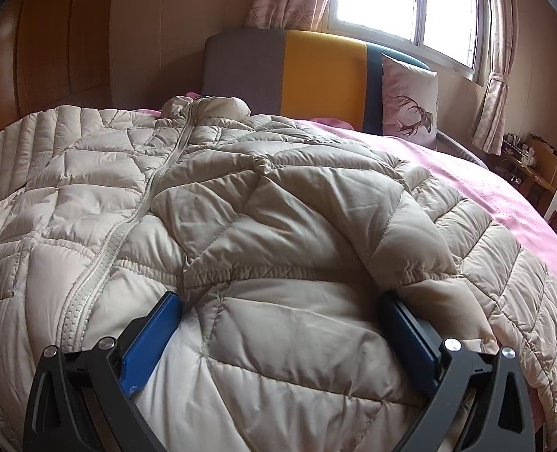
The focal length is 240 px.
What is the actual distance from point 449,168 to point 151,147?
0.514 metres

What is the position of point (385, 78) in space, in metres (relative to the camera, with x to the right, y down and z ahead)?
(0.483, -0.673, 0.854)

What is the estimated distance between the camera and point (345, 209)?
0.122 m

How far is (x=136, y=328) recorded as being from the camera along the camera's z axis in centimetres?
7.5

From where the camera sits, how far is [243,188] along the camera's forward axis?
0.152 m

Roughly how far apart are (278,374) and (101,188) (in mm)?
180

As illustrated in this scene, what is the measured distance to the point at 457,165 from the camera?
1.344 ft

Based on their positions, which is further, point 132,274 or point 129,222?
point 129,222

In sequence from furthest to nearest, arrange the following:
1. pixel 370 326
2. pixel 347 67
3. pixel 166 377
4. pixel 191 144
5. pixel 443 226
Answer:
1. pixel 347 67
2. pixel 191 144
3. pixel 443 226
4. pixel 370 326
5. pixel 166 377

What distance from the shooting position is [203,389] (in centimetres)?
7.0

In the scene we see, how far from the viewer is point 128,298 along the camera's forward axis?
0.103m

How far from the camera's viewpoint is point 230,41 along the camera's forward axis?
0.863 meters

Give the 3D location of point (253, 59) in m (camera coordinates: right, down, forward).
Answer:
(-0.114, -0.755, 0.894)

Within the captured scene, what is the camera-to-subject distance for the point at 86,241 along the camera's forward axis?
10.8 centimetres

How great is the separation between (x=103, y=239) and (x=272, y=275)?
10.6cm

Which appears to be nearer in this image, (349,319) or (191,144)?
(349,319)

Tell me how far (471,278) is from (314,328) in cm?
12.1

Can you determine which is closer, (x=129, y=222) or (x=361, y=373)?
(x=361, y=373)

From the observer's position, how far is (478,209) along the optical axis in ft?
0.591

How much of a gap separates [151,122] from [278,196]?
0.276 meters

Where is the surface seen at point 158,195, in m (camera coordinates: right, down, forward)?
(-0.088, -0.023, 0.160)

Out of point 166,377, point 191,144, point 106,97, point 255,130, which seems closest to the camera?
point 166,377

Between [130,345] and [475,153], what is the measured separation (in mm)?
2026
